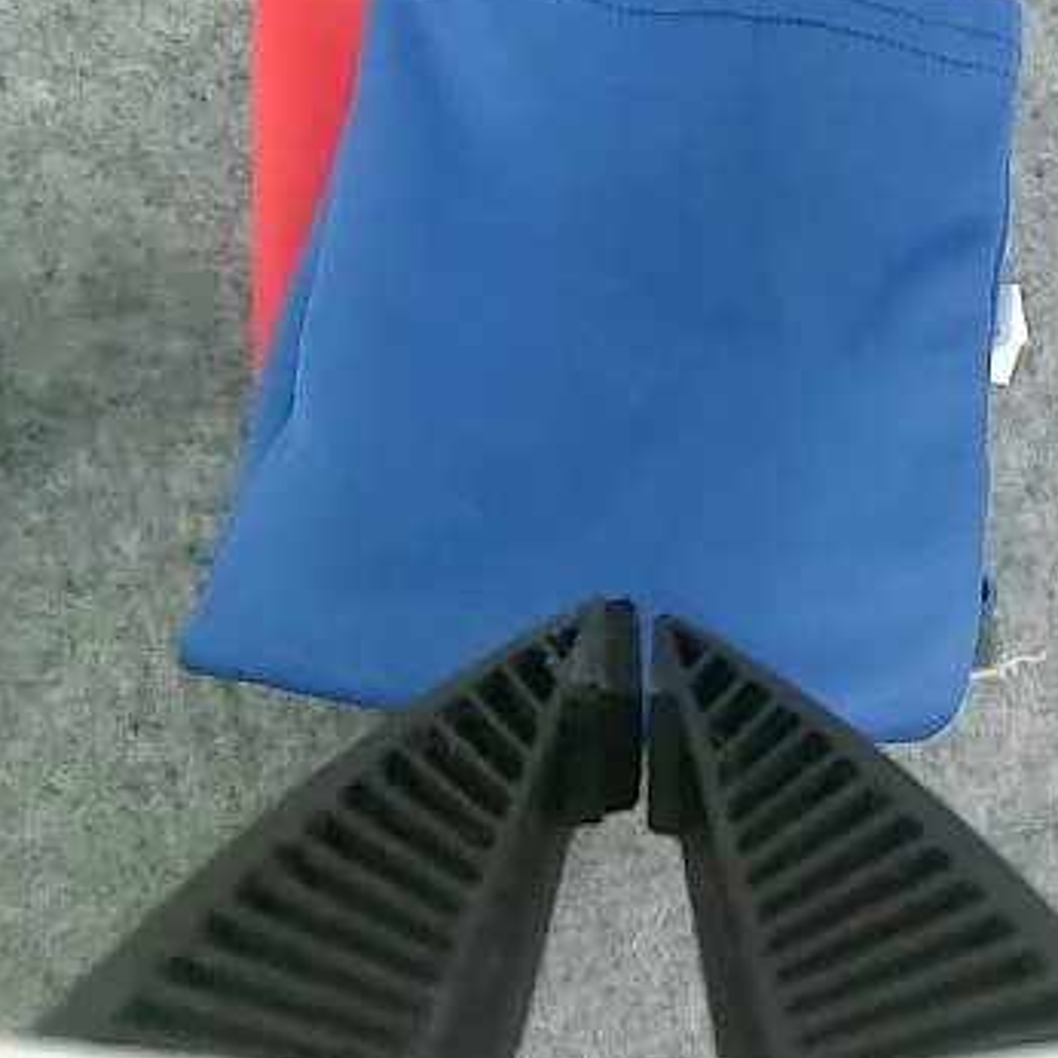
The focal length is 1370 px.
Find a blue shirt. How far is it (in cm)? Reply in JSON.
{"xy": [643, 270], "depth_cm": 27.3}
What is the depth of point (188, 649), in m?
0.258
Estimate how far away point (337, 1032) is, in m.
0.081
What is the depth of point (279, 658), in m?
0.255
